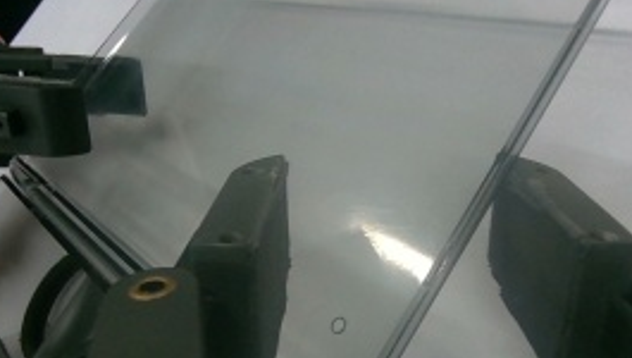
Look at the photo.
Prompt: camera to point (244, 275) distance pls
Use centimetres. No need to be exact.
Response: 7 centimetres.

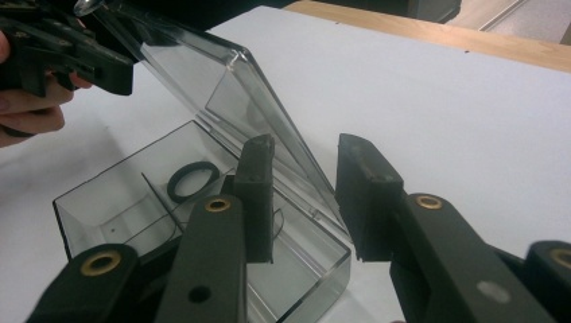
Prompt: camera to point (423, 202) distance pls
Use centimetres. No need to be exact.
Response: 7 centimetres.

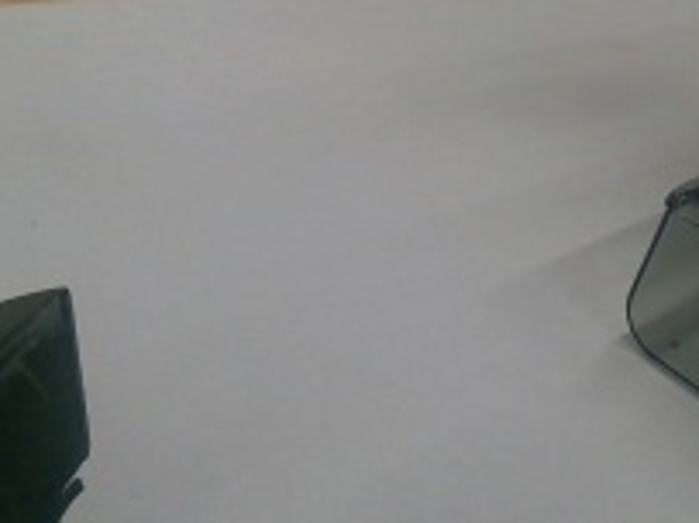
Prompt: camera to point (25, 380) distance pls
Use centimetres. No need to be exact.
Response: 8 centimetres.

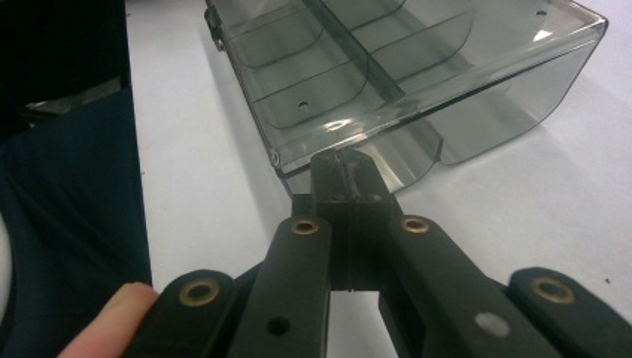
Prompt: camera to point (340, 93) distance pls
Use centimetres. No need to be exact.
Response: 17 centimetres.

